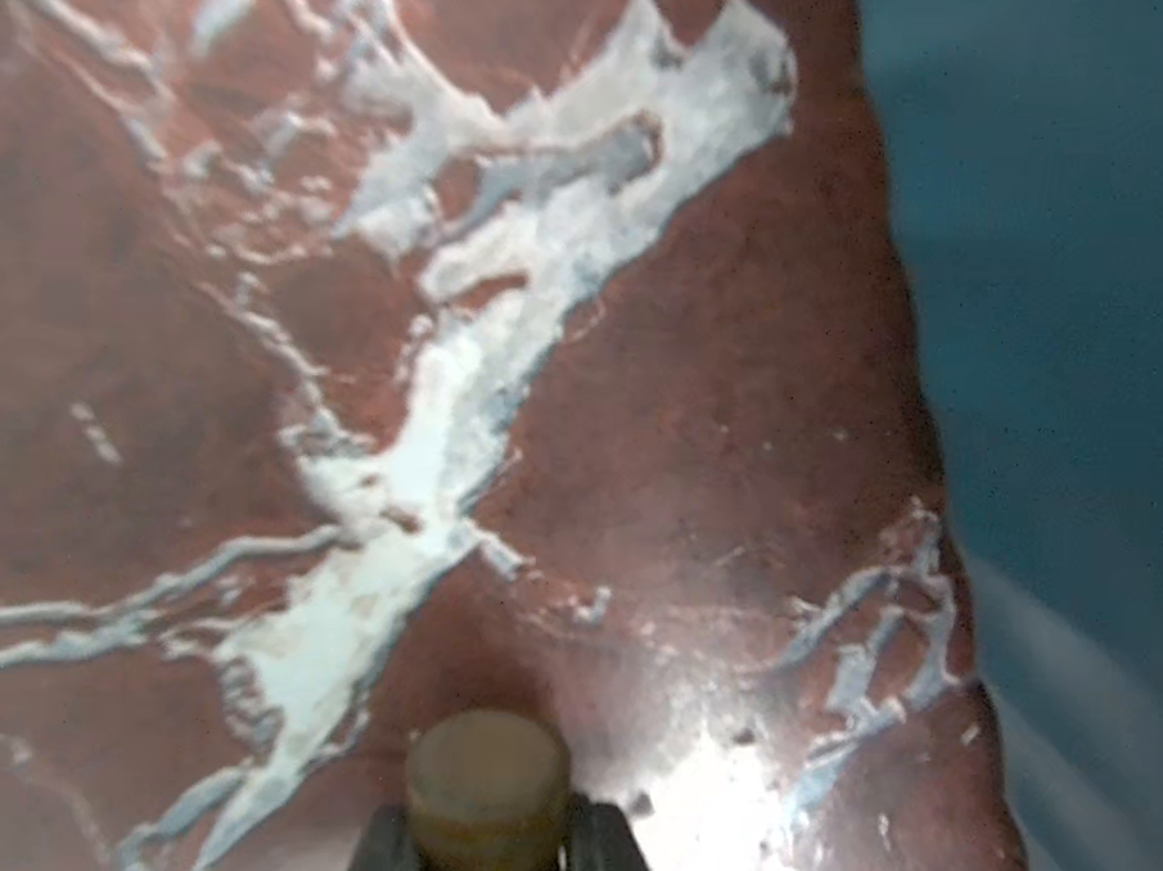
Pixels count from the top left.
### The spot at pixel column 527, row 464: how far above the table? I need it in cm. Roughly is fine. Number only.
0

